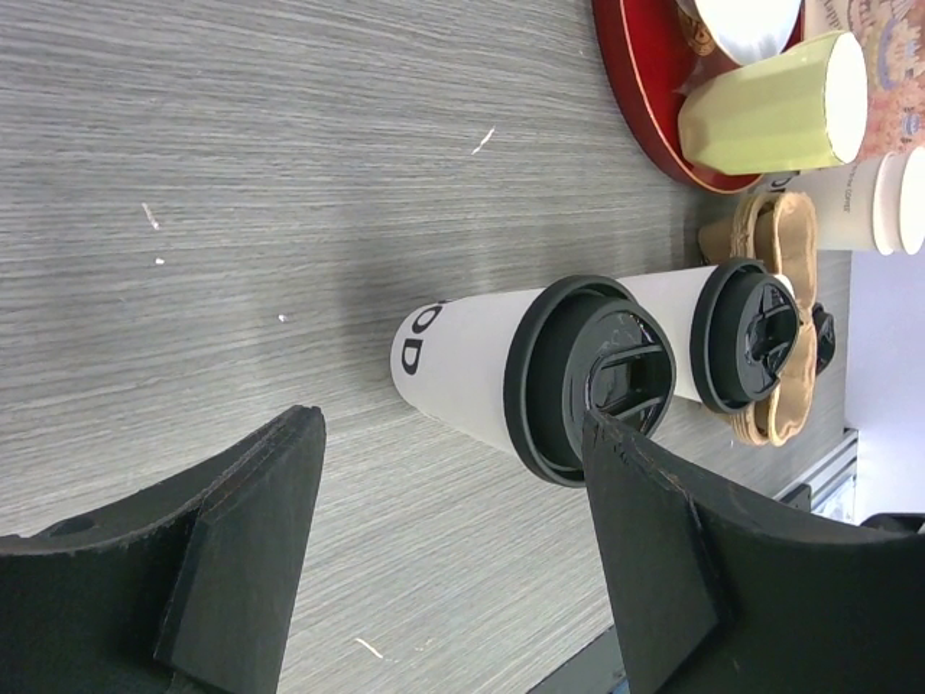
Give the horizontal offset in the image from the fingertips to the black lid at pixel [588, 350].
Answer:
5.1 cm to the right
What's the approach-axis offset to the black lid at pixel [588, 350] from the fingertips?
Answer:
5.6 cm
